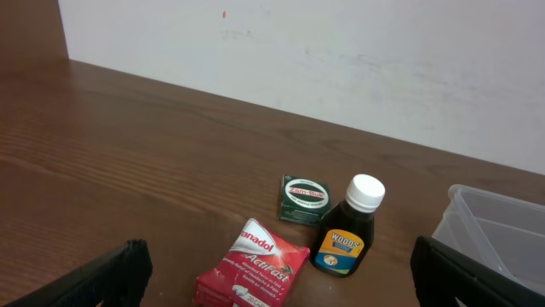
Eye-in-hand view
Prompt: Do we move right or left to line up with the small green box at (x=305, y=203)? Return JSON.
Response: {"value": "right"}

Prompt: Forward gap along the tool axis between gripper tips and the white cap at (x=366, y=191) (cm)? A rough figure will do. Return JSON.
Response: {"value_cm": 12}

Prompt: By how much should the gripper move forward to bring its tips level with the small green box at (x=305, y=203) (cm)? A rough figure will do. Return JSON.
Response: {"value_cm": 20}

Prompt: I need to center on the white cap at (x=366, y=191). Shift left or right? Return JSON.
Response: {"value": "right"}

